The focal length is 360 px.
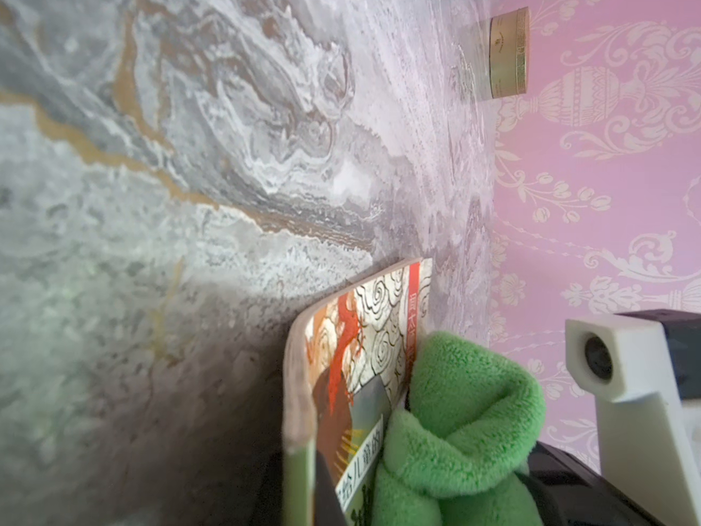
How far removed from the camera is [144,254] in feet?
0.204

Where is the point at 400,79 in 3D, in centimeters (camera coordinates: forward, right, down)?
(18.9, 2.4, -8.8)

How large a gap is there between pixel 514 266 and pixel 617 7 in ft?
1.221

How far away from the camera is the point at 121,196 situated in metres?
0.058

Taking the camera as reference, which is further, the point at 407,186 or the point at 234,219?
the point at 407,186

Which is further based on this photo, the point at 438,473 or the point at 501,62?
the point at 501,62

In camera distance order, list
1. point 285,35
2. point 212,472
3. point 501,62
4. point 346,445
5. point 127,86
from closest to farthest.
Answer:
point 127,86 → point 212,472 → point 285,35 → point 346,445 → point 501,62

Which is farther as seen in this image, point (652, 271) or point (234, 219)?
point (652, 271)

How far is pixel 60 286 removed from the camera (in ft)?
0.161

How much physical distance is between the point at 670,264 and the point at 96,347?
71.3cm

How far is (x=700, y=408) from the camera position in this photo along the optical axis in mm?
169

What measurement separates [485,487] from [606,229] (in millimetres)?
580

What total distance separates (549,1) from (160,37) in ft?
2.377

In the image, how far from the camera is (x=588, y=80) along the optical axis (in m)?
0.597

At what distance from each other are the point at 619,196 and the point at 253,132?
2.151 feet

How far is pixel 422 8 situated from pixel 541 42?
507 millimetres

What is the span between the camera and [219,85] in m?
0.078

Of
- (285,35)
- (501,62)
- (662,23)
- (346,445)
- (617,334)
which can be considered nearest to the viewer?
(285,35)

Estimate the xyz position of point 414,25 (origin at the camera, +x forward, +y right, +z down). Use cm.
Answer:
(20.7, 3.3, -12.4)

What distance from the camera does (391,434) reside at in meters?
0.162

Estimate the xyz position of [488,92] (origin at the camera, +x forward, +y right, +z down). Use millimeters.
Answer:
(496, 172, -206)

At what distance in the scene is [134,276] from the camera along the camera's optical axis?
0.060 metres

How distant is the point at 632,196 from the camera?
58.8cm
